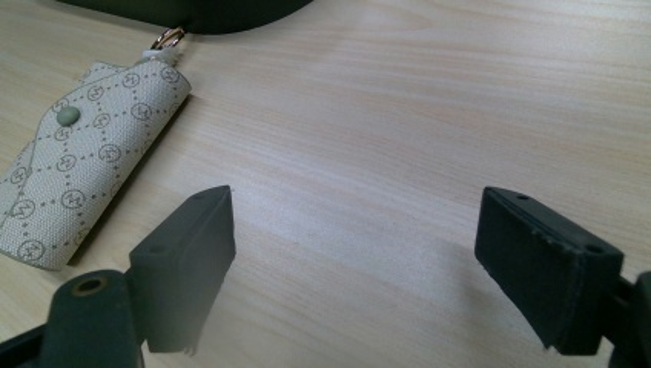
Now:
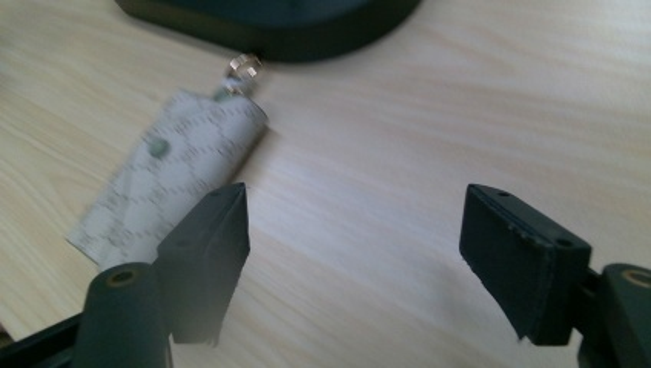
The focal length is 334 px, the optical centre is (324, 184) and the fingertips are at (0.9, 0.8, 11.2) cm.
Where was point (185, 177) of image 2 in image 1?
[95, 142]
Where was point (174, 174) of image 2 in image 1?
[84, 139]
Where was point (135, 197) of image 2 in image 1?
[39, 165]
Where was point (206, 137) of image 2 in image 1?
[121, 102]
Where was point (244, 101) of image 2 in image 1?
[166, 68]
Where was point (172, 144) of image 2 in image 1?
[83, 111]
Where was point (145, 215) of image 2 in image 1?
[49, 183]
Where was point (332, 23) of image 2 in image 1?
out of view
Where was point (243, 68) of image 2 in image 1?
[167, 40]
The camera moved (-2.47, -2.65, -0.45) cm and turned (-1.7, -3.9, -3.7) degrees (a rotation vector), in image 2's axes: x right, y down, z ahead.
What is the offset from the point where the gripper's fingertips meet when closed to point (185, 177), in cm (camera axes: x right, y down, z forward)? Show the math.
In image 1: (95, 142)
Lens distortion: small
With the camera's turn undone = (95, 142) rotated by (1.7, 3.9, 3.7) degrees = (129, 120)
Disparity in y = 120 − 177 = -57 px
Pixels from centre = 120 − 184 = -64 px
Depth = (focal length × move down − pixels from centre × move ahead) / disparity = (334 × (-2.65) − (-64) × (-0.45)) / (-57) = (-885.1 − 28.8) / (-57) = -913.9 / (-57) = 16.0 cm
Right of the camera = (x − centre x) × depth / focal length = (185 − 324) × 16.0 / 334 = -6.7 cm
Down from the camera = (y − centre y) × depth / focal length = (177 − 184) × 16.0 / 334 = -0.3 cm
From the fingertips = (right, down, depth) − fingertips = (-6.7, -0.3, 16.0) − (0.9, 0.8, 11.2) = (-7.6, -1.1, 4.8) cm
Between the fingers? no
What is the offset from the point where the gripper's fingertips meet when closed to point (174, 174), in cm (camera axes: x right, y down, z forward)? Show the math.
In image 1: (84, 139)
Lens distortion: small
With the camera's turn undone = (84, 139) rotated by (1.7, 3.9, 3.7) degrees = (119, 117)
Disparity in y = 117 − 174 = -57 px
Pixels from centre = 117 − 184 = -67 px
Depth = (focal length × move down − pixels from centre × move ahead) / disparity = (334 × (-2.65) − (-67) × (-0.45)) / (-57) = (-885.1 − 30.15) / (-57) = -915.25 / (-57) = 16.1 cm
Right of the camera = (x − centre x) × depth / focal length = (174 − 324) × 16.1 / 334 = -7.2 cm
Down from the camera = (y − centre y) × depth / focal length = (174 − 184) × 16.1 / 334 = -0.5 cm
From the fingertips = (right, down, depth) − fingertips = (-7.2, -0.5, 16.1) − (0.9, 0.8, 11.2) = (-8.1, -1.3, 4.9) cm
Between the fingers? no
